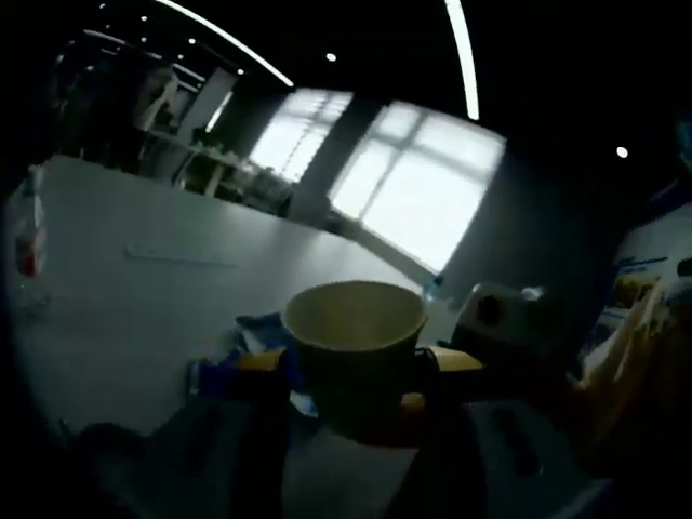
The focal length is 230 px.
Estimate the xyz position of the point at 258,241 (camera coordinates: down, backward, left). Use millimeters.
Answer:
(-43, -777, 348)

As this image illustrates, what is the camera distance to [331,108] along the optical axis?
3.163m

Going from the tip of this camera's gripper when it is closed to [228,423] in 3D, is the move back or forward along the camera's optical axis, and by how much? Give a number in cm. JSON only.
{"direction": "back", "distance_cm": 7.7}

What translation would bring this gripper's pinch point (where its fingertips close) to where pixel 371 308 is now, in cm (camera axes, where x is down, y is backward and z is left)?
(-1.8, -0.8, -1.2)

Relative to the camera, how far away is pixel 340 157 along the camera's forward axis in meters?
2.914

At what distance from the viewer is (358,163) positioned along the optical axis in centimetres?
279.2

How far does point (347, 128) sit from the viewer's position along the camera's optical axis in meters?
2.932

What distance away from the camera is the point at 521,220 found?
1.821 m

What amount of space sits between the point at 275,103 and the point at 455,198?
13.572 feet

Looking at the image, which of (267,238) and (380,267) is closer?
(267,238)

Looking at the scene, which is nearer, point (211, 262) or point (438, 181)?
point (211, 262)

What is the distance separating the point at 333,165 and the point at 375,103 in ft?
3.770

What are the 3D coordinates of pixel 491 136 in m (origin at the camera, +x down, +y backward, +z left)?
(-1.331, -2.036, -1.552)

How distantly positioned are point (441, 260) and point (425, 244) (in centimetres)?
23.3

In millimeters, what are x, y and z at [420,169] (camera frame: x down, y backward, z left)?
(-956, -2415, -733)

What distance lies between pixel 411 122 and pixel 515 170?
1.411 metres

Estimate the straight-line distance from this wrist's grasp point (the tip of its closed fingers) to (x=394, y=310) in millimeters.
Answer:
30

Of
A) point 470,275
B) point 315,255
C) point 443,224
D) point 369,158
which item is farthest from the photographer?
point 369,158

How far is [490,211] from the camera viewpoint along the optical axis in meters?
1.989

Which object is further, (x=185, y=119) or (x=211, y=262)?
(x=185, y=119)

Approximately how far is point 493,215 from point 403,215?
97.1 centimetres

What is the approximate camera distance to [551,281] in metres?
1.584

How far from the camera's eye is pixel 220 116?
4543 millimetres

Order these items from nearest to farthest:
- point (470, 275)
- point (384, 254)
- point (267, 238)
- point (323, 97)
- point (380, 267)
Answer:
point (267, 238) < point (380, 267) < point (470, 275) < point (384, 254) < point (323, 97)

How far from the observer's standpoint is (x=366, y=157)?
2.757 meters

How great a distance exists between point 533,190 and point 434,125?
1407 mm

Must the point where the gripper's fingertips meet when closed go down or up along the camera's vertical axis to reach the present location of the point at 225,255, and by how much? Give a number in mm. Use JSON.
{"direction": "up", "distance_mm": 44}
